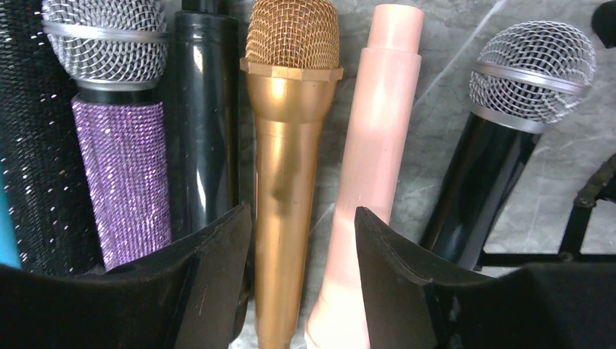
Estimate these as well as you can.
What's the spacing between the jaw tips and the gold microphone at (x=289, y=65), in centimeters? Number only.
6.7
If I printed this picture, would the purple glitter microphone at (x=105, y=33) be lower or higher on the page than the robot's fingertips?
higher
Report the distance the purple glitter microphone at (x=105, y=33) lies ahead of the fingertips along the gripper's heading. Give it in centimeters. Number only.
4.7
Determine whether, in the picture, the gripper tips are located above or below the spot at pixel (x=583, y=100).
below
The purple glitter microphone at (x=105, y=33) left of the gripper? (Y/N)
Y
